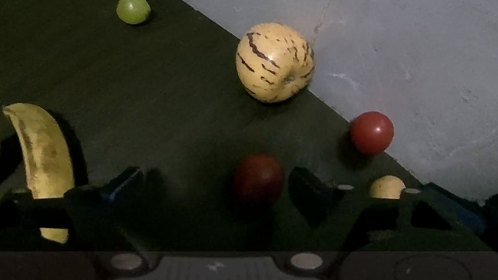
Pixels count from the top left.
Input: Looking from the camera, should the label 'the striped yellow melon near (274,62) is on the right of the green grape near (133,8)' be rejected?
Output: no
Input: Which has fewer pixel columns between it and the image's left edge: the green grape near (133,8) or the striped yellow melon near (274,62)?
Output: the green grape
Input: Suppose a robot must pull the small tan fruit near (386,187), not push it, so it ends up further off-centre in the image. Which side of the small tan fruit near (386,187) should the gripper hold, left or right?
Output: right
Input: With equal real widths, which would appear wider in the image: the green grape near (133,8) or the small tan fruit near (386,187)?
Output: the small tan fruit
Input: A hand reaching in from which edge of the photo is less likely to knock the small tan fruit near (386,187), left or right?
Output: left
